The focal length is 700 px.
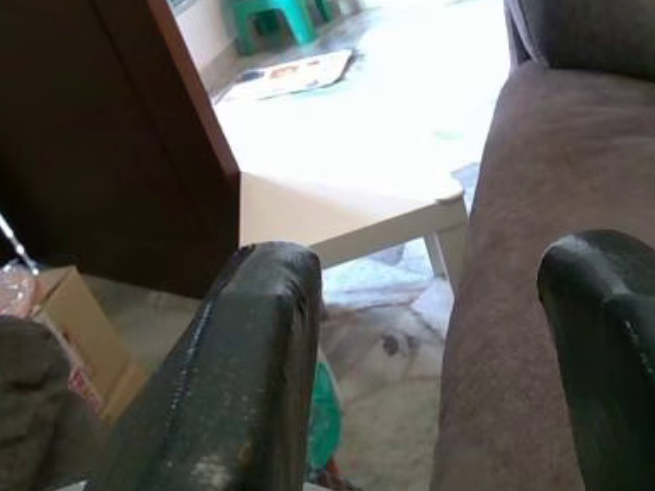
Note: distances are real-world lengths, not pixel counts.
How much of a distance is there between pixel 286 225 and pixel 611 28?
1.762 feet

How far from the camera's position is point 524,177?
1.781ft

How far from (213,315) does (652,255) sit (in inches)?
2.34

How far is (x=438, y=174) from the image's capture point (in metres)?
0.978

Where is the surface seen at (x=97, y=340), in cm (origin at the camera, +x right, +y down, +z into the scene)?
(-31.5, 12.9, 98.1)

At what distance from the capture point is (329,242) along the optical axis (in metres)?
0.945

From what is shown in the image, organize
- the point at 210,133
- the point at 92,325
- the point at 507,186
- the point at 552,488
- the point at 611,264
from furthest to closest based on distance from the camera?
the point at 210,133, the point at 92,325, the point at 507,186, the point at 552,488, the point at 611,264

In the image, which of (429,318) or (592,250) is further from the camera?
(429,318)

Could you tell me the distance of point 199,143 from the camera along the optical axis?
3.887 ft

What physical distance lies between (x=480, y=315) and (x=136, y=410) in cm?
37.7

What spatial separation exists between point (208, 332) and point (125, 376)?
0.992 m

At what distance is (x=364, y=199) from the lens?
0.994 metres

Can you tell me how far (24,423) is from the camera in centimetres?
56.7

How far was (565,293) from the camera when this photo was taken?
9.5 cm

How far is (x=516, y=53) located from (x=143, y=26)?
0.607 meters

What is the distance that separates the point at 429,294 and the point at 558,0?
2.381 feet

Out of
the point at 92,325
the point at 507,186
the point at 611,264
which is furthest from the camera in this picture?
the point at 92,325

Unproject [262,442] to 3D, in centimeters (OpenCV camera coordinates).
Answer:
(-0.6, 1.7, 6.2)

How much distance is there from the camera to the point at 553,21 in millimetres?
654

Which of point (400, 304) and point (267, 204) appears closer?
point (267, 204)

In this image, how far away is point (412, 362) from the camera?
116.1cm

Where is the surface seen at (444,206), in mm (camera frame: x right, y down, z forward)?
(159, -55, 924)

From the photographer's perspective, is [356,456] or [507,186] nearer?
[507,186]
